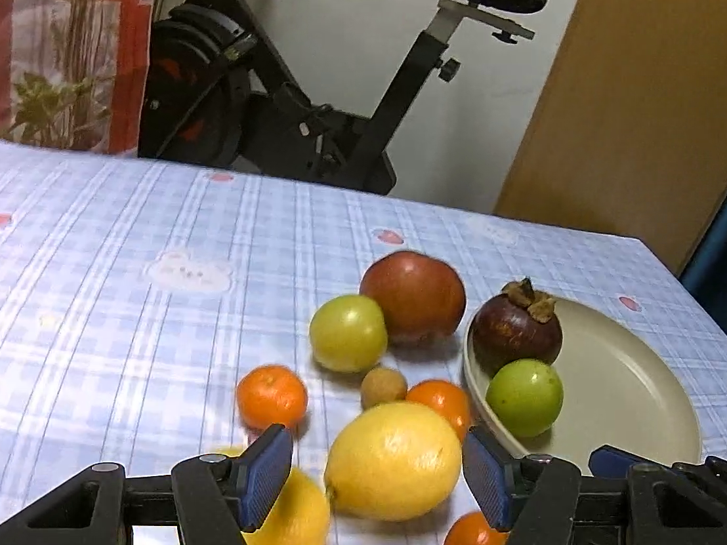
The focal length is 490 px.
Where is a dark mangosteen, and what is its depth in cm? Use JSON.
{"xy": [518, 328], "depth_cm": 30.6}
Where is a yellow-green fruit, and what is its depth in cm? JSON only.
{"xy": [348, 332], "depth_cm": 28.0}
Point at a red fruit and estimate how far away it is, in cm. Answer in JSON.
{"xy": [414, 296], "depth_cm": 30.6}
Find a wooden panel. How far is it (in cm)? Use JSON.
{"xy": [666, 73], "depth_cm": 53.8}
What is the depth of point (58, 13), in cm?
67.4
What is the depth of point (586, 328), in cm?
39.4
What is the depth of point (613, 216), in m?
0.682
